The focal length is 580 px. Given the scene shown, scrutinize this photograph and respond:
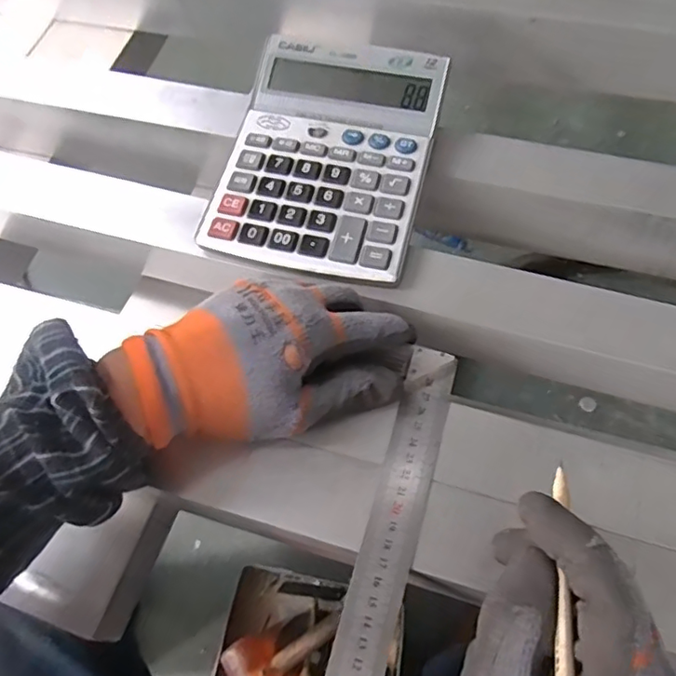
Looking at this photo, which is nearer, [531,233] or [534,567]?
[534,567]

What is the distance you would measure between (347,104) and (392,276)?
0.505 ft

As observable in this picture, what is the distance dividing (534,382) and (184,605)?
0.70 meters

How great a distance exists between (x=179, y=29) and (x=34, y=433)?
1.770 ft

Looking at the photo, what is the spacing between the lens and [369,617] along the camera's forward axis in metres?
0.30

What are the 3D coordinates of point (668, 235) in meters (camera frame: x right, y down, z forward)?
(0.244, -0.076, 0.430)

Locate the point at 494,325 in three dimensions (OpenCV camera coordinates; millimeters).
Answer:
(108, -9, 400)

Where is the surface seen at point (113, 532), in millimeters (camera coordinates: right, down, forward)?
(-152, 131, 394)

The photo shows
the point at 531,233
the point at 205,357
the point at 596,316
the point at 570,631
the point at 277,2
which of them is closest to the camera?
the point at 570,631

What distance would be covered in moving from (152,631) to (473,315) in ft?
2.58

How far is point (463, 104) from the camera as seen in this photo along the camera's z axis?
60.7cm

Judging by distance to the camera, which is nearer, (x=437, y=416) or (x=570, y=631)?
(x=570, y=631)

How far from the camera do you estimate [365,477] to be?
34.0cm

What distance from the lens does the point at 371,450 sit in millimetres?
346

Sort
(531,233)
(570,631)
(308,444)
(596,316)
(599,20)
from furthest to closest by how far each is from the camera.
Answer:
(599,20)
(531,233)
(596,316)
(308,444)
(570,631)

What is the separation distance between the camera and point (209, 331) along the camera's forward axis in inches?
12.87

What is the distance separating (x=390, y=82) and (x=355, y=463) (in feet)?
0.95

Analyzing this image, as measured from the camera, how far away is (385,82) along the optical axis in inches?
17.53

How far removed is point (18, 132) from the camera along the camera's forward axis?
1.881 ft

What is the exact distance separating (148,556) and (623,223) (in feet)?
1.40

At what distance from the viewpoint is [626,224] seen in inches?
17.23

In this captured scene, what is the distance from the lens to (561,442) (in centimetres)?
34.5

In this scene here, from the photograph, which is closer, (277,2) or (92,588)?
(92,588)
